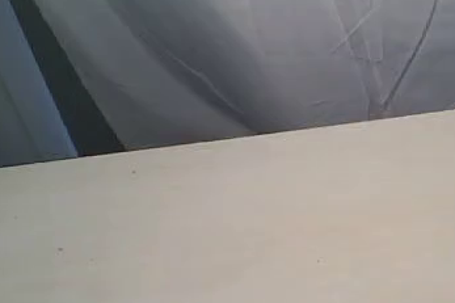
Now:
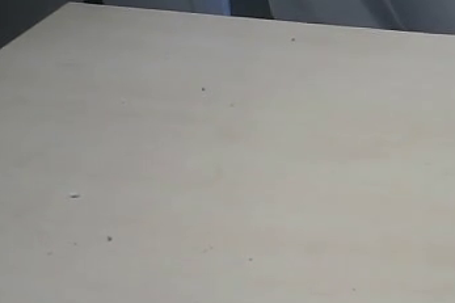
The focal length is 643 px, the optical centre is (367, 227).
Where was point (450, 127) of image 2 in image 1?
[291, 232]
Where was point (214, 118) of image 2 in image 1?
[78, 278]
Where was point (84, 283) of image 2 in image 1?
out of view
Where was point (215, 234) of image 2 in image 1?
out of view
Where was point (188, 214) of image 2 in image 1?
out of view
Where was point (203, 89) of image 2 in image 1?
[61, 248]
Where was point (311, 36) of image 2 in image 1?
[150, 163]
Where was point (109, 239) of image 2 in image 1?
out of view
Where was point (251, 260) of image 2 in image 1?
out of view
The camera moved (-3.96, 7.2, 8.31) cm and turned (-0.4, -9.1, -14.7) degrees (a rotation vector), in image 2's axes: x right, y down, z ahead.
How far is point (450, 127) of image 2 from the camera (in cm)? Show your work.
Match in image 1: (291, 232)
Lens distortion: small
Corrected for the turn = (291, 232) rotated by (0.4, 9.1, 14.7) degrees = (394, 221)
Parallax in y = 221 − 127 = 94 px
Pixels from centre = 221 − 227 = -6 px
Depth = (focal length × move down − pixels from centre × move ahead) ÷ parallax = (643 × 7.2 − (-6) × 8.31) ÷ 94 = (4629.6 − (-49.86)) ÷ 94 = 4679.46 ÷ 94 = 49.8 cm
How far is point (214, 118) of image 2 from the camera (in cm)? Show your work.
Match in image 1: (78, 278)
Lens distortion: small
Corrected for the turn = (78, 278) rotated by (0.4, 9.1, 14.7) degrees = (190, 213)
Parallax in y = 213 − 118 = 95 px
Pixels from centre = 213 − 227 = -14 px
Depth = (focal length × move down − pixels from centre × move ahead) ÷ parallax = (643 × 7.2 − (-14) × 8.31) ÷ 95 = (4629.6 − (-116.34)) ÷ 95 = 4745.94 ÷ 95 = 50.0 cm
